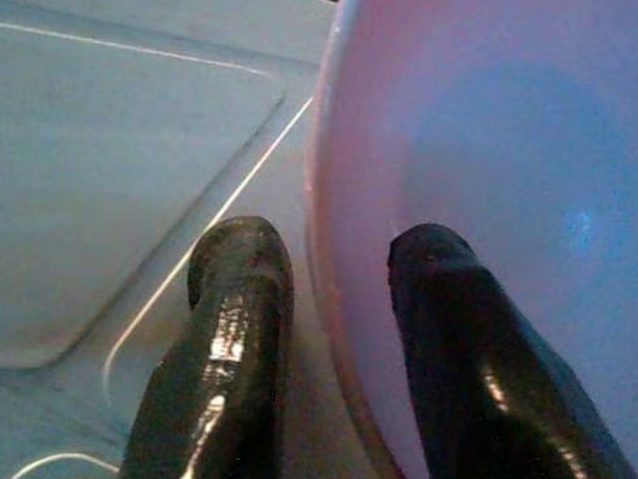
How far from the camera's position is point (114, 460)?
79 mm

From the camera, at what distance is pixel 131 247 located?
0.09 meters

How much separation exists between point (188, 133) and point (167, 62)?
0.02 meters

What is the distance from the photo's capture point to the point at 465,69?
119 millimetres

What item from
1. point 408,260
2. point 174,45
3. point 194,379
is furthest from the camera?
point 174,45

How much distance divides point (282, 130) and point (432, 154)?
0.118 feet

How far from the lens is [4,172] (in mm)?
84

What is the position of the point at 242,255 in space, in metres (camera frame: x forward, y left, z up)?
(0.082, 0.012, -0.002)

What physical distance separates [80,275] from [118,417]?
0.02 metres

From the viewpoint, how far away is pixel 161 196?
100 mm

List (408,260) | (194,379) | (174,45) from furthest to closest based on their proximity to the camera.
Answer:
1. (174,45)
2. (408,260)
3. (194,379)

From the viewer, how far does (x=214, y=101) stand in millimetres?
115

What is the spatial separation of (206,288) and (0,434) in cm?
3.5

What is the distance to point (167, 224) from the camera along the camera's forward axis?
0.10 m

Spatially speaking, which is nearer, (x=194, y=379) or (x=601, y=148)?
(x=194, y=379)

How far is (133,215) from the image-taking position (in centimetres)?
9.5

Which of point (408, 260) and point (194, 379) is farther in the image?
point (408, 260)

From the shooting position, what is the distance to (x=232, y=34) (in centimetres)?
12.4

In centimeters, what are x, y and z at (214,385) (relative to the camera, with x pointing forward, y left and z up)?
(6.1, 1.2, -1.7)

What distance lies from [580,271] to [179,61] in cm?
11.7

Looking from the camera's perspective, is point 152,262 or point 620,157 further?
point 620,157

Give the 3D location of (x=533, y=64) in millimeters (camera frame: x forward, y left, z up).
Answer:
(124, -51, 42)

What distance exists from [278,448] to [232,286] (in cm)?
2.1
